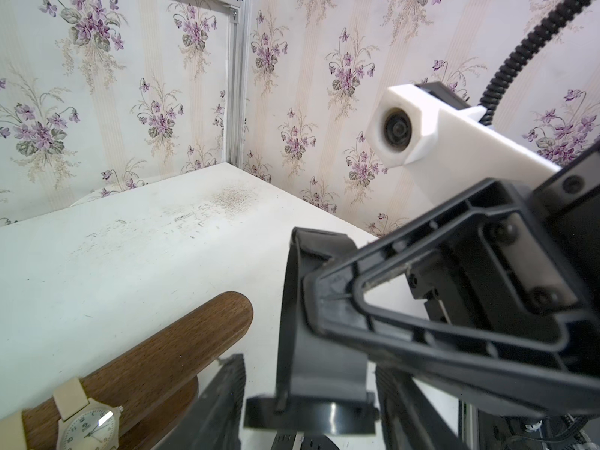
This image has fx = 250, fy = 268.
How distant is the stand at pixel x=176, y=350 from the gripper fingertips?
about 7.6 inches
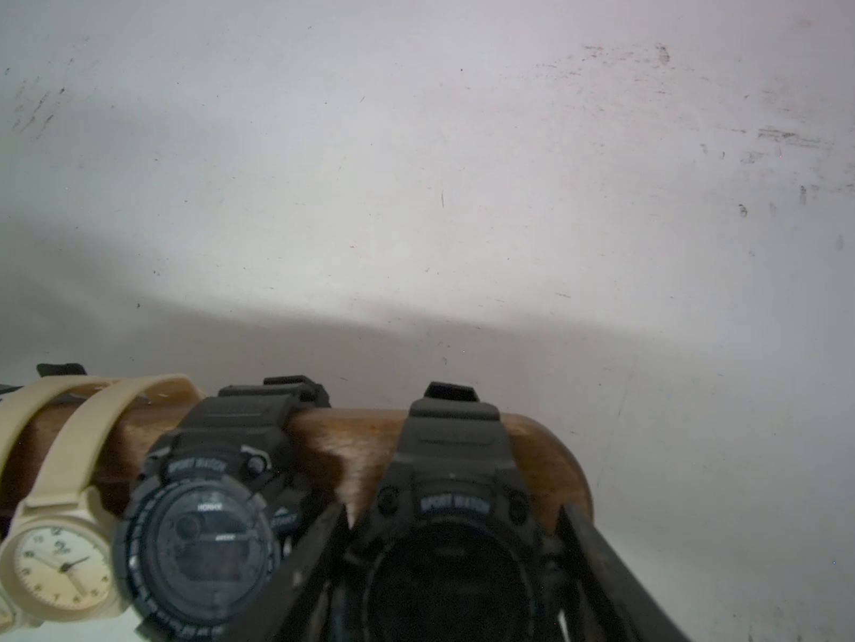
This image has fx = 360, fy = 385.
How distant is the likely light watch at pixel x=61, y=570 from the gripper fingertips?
about 4.3 inches
